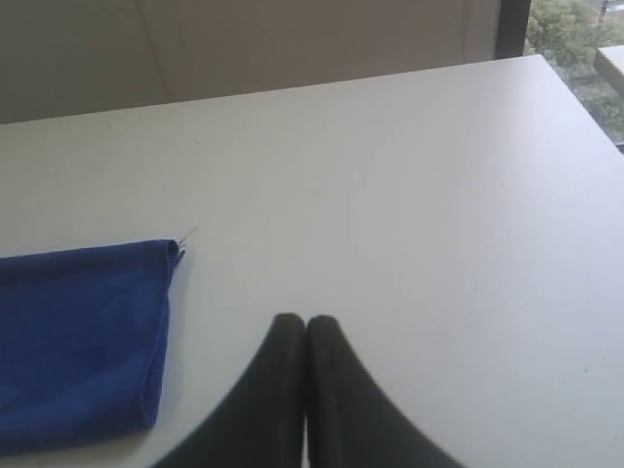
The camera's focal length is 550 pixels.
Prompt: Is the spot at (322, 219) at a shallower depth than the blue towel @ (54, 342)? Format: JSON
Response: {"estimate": false}

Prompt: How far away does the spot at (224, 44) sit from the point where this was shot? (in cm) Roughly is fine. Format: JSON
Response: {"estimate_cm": 79}

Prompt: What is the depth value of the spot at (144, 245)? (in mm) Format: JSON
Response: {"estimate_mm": 465}

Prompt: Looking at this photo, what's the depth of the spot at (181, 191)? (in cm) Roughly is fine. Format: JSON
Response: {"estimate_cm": 55}

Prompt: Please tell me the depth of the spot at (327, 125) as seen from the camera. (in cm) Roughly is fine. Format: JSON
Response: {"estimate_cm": 60}

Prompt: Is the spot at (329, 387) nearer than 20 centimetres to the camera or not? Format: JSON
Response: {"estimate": true}

